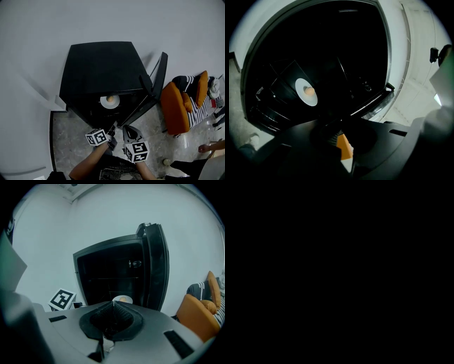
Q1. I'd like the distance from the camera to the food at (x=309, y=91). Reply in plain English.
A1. The food at (x=309, y=91) sits about 9.3 inches away.

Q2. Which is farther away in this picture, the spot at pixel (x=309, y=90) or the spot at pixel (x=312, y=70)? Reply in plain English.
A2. My answer is the spot at pixel (x=312, y=70).

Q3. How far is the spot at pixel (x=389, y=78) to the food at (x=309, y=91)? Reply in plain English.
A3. About 15.2 inches.

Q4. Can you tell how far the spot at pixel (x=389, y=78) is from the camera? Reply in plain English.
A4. The depth is 7.8 inches.

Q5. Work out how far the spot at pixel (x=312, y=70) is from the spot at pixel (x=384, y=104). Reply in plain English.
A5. Approximately 19.3 inches.

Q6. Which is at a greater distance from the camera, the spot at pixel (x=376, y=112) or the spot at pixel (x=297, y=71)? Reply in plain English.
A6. Probably the spot at pixel (x=297, y=71).

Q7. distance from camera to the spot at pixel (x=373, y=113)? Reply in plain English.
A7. Maybe 8.0 inches.

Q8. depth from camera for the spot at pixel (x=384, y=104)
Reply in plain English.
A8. The spot at pixel (x=384, y=104) sits about 8.0 inches away.

